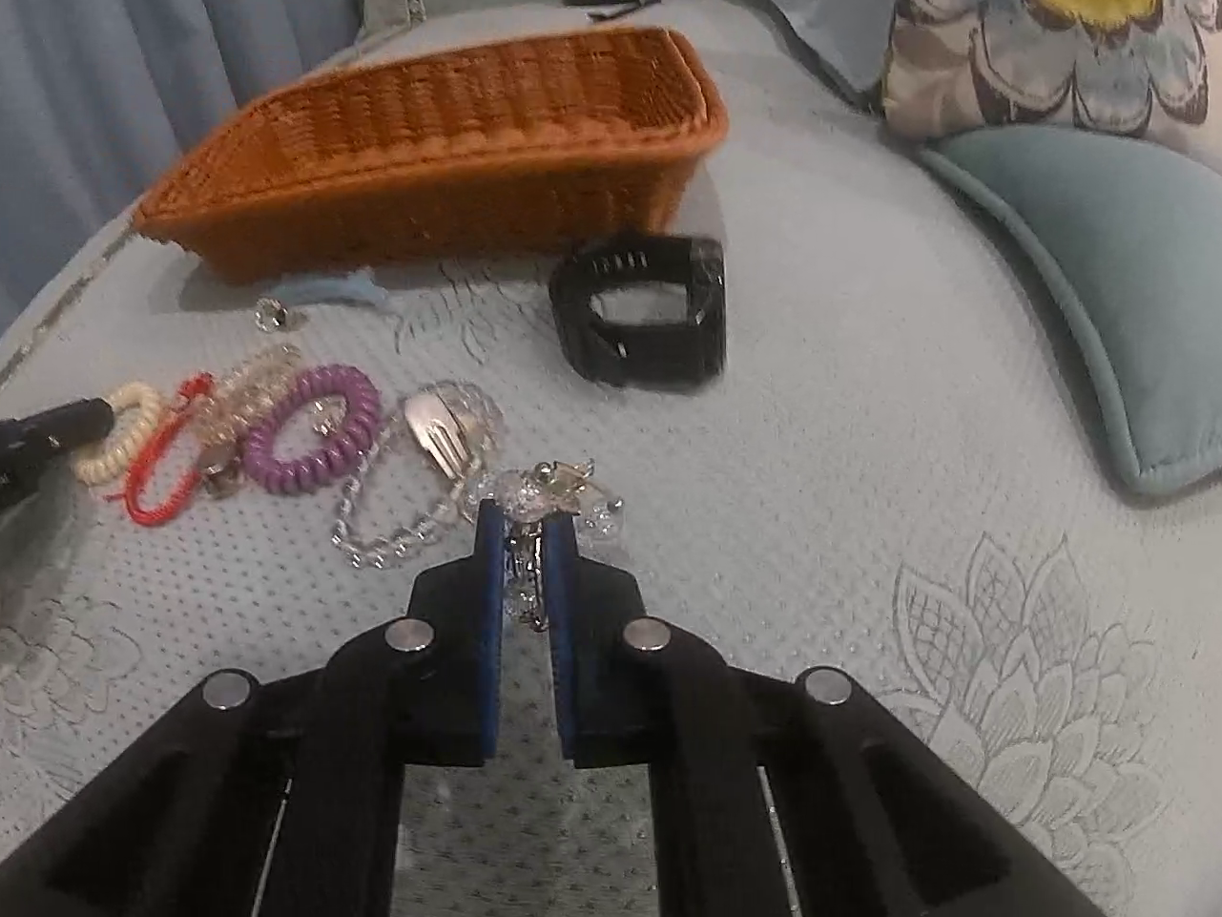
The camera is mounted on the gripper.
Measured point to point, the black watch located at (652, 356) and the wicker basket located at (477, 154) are 9.7 cm apart.
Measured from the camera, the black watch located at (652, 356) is 18.3 cm away.
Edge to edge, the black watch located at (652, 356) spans 5.7 cm.
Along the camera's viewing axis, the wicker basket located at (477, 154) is 20.5 cm out.
